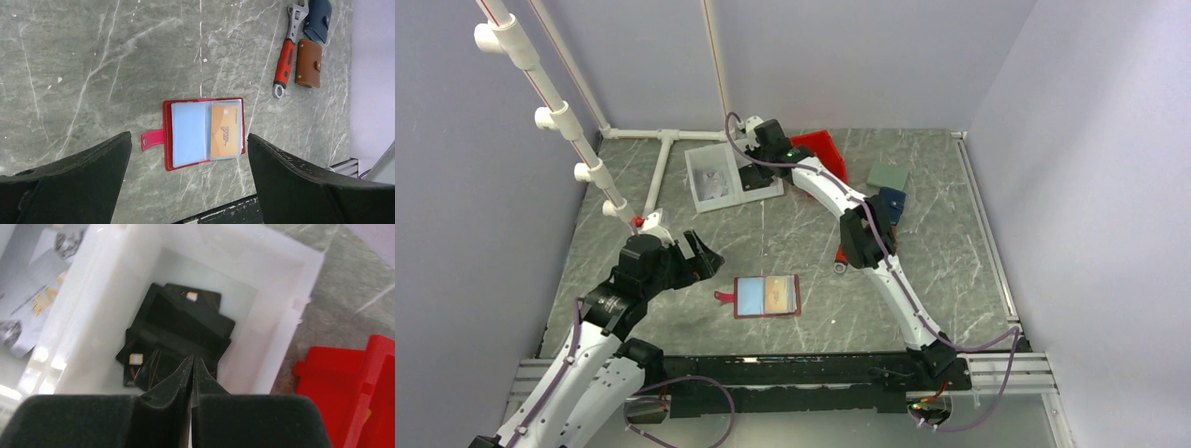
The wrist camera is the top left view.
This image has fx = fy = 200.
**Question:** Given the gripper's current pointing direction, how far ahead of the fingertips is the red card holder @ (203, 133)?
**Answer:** 9.7 centimeters.

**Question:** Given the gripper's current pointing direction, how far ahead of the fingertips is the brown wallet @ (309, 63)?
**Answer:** 30.9 centimeters.

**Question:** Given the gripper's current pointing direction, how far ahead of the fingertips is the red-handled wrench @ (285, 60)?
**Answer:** 27.8 centimeters.

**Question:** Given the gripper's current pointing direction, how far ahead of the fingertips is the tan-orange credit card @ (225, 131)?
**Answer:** 10.8 centimeters.

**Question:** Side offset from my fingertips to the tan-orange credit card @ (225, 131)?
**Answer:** 5.3 centimeters to the right.

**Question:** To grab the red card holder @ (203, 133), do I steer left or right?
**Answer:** Right.

